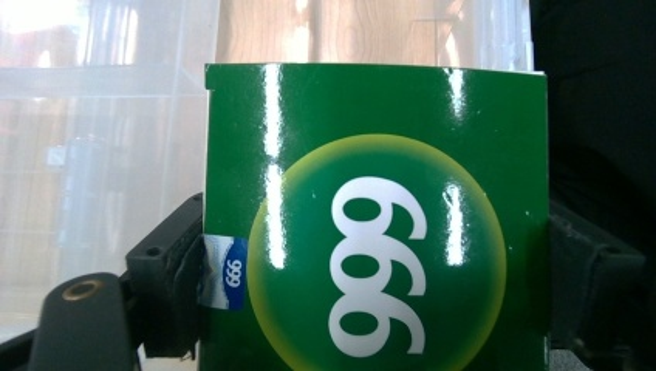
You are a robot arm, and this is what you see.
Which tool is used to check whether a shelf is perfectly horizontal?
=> A spirit level
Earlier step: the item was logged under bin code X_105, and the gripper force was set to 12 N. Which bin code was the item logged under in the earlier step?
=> The item was logged under bin code X_105.
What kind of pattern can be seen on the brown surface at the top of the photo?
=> It has a wood-grain pattern.
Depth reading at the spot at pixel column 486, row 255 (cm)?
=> It's about 7.3 centimetres away.
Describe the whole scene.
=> A shiny green box with white numerals on a round emblem is held between two black gripper jaws. Behind it are translucent plastic and a patch of wood-grain surface, while the right side of the view is very dark.
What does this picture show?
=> It shows a glossy printed box held between the black jaws of a gripper, with clear plastic behind it.
